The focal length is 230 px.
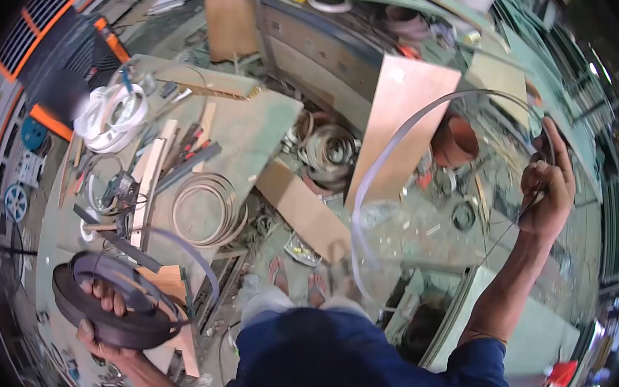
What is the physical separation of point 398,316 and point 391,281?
12.52 inches

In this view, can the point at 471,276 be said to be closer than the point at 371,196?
Yes

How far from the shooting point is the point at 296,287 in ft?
4.118

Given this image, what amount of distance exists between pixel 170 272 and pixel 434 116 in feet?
3.675

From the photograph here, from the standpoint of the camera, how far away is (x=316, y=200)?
1.286 meters

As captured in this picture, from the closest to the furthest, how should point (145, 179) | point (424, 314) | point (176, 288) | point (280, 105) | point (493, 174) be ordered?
point (176, 288)
point (145, 179)
point (280, 105)
point (424, 314)
point (493, 174)

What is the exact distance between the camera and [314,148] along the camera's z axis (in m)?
1.306

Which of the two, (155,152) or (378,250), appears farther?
(378,250)

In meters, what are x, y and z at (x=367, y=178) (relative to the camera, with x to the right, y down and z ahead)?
(0.161, -0.041, 0.611)

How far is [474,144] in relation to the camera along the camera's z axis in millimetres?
1205

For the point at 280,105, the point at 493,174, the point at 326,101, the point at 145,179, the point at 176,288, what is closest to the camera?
the point at 176,288

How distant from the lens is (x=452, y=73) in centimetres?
64.5

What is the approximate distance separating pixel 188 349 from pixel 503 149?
2.675 meters

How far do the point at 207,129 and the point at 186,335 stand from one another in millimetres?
715

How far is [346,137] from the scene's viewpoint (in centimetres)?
135.6

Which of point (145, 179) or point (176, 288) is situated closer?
point (176, 288)

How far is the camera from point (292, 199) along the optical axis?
4.116ft

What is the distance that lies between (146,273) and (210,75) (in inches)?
32.90

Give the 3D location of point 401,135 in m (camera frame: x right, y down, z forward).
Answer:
(0.208, -0.132, 0.473)

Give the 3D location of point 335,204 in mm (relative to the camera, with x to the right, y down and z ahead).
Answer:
(160, 67, 1403)

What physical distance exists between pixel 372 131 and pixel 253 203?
0.857 meters

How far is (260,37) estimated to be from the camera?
1160mm

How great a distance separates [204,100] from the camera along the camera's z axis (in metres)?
0.790
